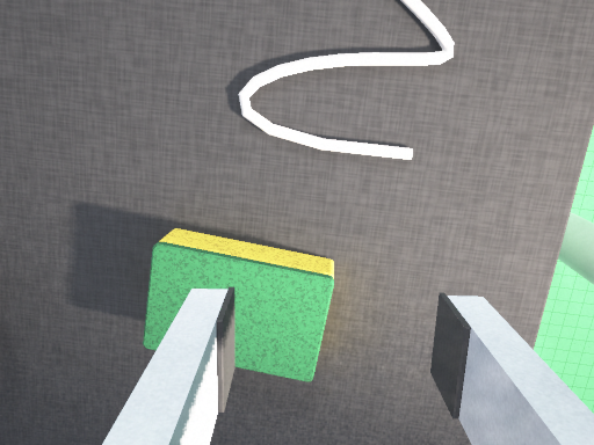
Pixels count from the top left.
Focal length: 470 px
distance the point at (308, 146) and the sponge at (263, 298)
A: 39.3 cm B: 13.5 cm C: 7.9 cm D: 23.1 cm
C: 7.9 cm
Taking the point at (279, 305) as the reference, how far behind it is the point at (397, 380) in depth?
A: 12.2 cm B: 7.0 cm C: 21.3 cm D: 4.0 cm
D: 4.0 cm
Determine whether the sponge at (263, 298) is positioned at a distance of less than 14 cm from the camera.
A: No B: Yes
A: No
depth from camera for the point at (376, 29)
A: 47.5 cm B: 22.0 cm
B: 22.0 cm
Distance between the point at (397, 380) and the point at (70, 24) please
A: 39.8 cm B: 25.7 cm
B: 25.7 cm
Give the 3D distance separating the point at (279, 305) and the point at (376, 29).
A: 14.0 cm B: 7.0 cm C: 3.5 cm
A: 14.0 cm
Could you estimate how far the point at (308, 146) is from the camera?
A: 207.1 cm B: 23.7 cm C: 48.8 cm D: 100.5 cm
B: 23.7 cm
